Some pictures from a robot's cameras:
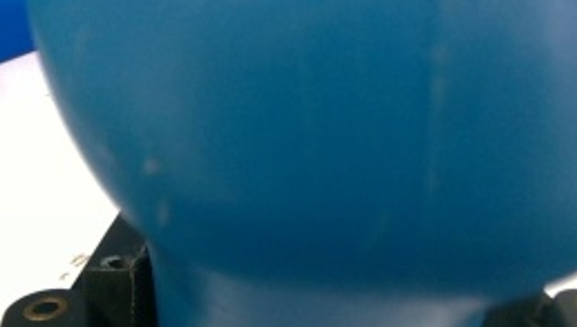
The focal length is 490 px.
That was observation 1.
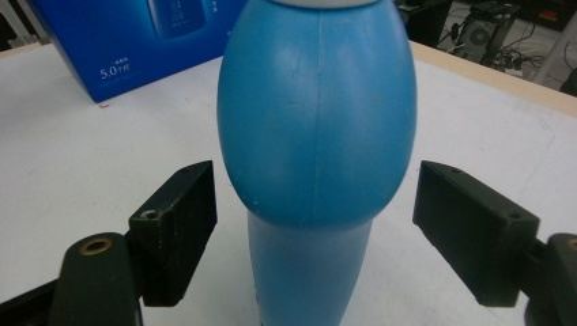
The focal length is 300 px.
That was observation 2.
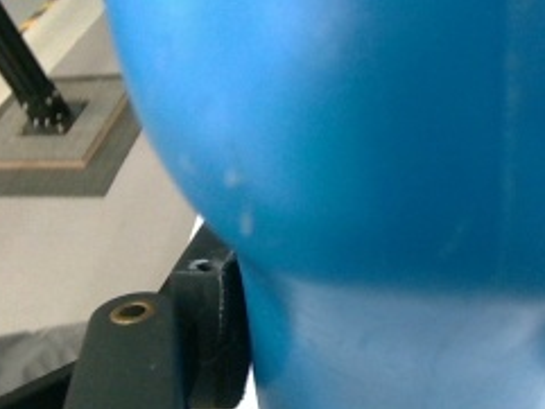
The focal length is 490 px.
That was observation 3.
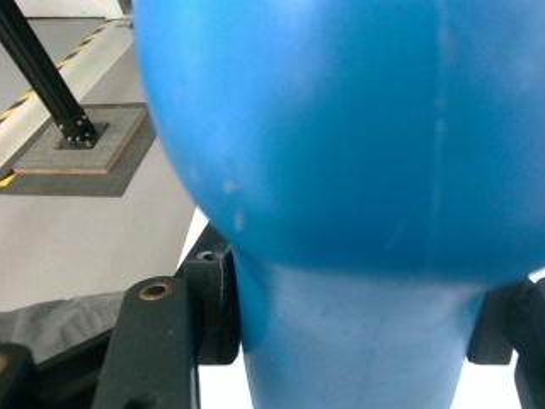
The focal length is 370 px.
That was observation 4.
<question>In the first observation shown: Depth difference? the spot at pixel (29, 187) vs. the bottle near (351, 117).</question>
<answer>19.0 cm</answer>
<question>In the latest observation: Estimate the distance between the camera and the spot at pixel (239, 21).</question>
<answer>3.7 cm</answer>
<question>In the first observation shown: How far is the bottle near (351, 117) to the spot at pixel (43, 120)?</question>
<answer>27.8 cm</answer>
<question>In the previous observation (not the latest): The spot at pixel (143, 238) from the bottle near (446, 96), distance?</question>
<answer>127.4 cm</answer>
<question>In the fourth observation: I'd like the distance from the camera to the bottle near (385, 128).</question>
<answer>3.7 cm</answer>
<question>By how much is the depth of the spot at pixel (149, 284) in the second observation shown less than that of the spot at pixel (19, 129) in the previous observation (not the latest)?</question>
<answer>162.4 cm</answer>
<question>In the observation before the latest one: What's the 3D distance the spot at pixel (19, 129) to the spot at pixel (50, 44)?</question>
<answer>58.8 cm</answer>
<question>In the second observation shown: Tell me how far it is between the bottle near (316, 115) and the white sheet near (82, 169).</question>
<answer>28.5 cm</answer>
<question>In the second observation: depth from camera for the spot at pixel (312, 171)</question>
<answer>7.1 cm</answer>
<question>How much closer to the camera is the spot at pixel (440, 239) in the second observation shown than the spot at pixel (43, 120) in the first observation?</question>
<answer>18.6 cm</answer>
